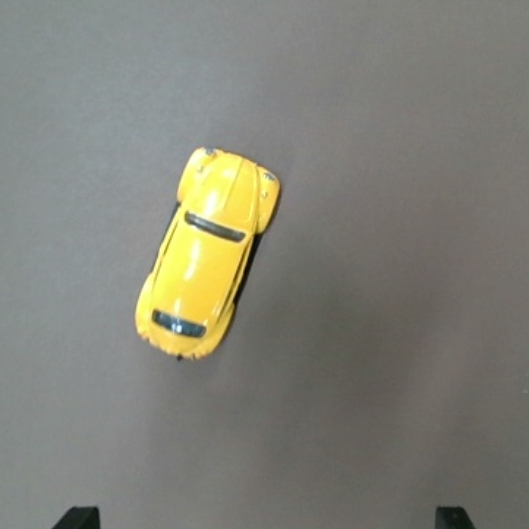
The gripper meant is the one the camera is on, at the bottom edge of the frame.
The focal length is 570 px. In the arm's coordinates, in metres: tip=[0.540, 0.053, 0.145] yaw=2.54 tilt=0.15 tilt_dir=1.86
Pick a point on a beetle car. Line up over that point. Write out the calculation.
Beetle car: pixel (227, 194)
Spot straight below the gripper: (253, 366)
Gap right in the image ≈ -0.010 m
Gap up in the image ≈ 0.093 m
Image right, in the arm's axes = (cos(yaw), sin(yaw)) = (cos(2.54), sin(2.54)) = (-0.824, 0.566)
Image up, in the arm's axes = (-sin(yaw), cos(yaw)) = (-0.566, -0.824)
Move = gap right · image right + gap up · image up = -0.010 · (-0.824, 0.566) + 0.093 · (-0.566, -0.824) = (-0.044, -0.082) m
Goal = tip + move = (0.540, 0.053) + (-0.044, -0.082) = (0.496, -0.029) m
Length of the move = √((-0.044)² + (-0.082)²) = 0.093 m
Lined up before moving (within 0.02 m)? 0.093 ≥ 0.02, so no
